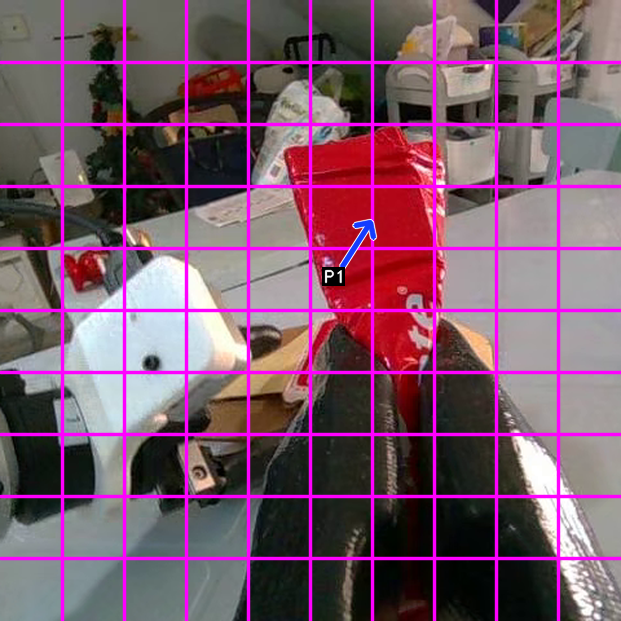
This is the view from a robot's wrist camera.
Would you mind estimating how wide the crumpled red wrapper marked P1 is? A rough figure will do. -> approximately 2 centimeters
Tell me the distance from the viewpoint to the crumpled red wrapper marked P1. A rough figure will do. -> approximately 9 centimeters
